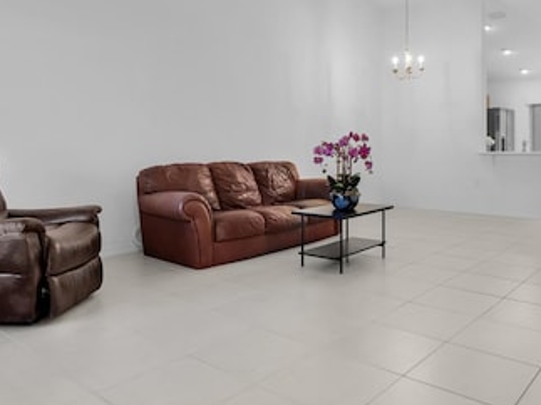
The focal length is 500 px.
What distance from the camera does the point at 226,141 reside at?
18.8ft

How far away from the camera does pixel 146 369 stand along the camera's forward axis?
97.7 inches

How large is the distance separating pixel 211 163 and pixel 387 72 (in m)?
3.84

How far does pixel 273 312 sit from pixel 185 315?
21.2 inches

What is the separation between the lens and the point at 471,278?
3.73 m

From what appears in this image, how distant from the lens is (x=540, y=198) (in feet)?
21.4

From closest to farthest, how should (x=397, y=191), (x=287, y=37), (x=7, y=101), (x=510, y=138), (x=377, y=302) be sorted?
(x=377, y=302) < (x=7, y=101) < (x=287, y=37) < (x=397, y=191) < (x=510, y=138)

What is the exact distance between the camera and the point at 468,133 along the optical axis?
7037mm

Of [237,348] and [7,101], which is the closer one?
[237,348]

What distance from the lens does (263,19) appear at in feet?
19.6

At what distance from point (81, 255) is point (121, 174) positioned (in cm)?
167

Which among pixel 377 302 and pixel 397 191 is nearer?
pixel 377 302

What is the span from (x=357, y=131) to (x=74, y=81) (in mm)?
4271

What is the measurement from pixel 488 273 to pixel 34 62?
4.14 metres

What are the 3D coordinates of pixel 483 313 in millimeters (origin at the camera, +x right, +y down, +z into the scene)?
(1284, 661, 2966)

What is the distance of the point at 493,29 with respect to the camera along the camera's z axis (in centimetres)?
806

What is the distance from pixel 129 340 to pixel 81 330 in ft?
1.24

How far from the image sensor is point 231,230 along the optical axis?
440 cm

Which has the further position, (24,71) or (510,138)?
(510,138)

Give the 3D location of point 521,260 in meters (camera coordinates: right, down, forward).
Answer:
(2.21, 0.50, 4.25)

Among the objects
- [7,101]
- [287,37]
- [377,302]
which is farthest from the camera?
[287,37]

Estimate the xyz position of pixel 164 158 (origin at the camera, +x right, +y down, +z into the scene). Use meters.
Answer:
(-1.07, -0.48, 5.25)

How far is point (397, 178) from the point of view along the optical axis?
7.87 m
